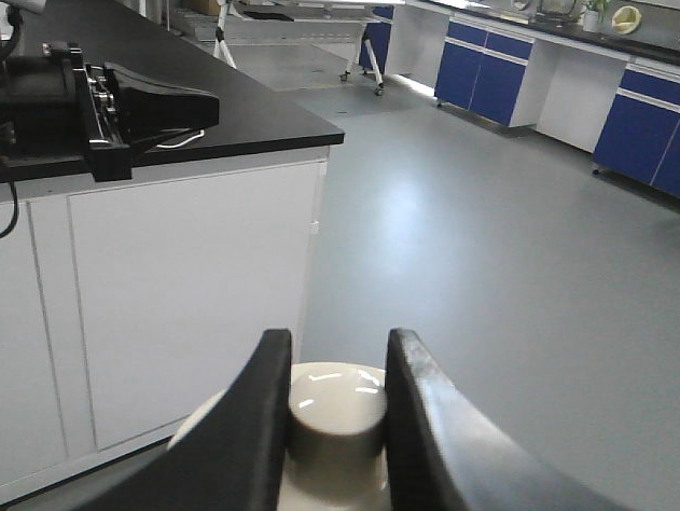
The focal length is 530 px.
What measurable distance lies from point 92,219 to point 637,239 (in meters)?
2.57

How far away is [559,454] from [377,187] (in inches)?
67.41

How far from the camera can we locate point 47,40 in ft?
4.76

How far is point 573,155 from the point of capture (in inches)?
146.12

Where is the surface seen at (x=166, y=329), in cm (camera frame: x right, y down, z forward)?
(-36.6, 15.6, 112.3)

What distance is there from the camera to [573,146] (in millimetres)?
3813

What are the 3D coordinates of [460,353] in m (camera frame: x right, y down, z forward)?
(0.399, 0.321, 1.745)

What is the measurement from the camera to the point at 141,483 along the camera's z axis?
0.202ft

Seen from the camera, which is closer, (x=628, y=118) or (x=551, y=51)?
(x=628, y=118)

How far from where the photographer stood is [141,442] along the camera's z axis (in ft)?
4.11

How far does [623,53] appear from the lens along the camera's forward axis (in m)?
3.07

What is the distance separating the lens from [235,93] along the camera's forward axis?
125.8 centimetres

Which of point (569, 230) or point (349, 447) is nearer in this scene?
point (349, 447)

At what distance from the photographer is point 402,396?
98mm

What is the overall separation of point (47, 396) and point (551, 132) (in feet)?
12.46

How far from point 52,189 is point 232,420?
899 mm

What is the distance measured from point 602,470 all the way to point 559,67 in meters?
3.15

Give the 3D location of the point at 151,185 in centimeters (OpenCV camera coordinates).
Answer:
(-33.7, -12.5, 94.1)

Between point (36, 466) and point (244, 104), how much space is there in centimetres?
89.0

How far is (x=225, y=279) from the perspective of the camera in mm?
1150

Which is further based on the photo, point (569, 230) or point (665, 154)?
point (665, 154)

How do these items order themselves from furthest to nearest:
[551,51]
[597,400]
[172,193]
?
[551,51], [597,400], [172,193]

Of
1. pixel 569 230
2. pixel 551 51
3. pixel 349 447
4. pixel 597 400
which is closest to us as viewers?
pixel 349 447
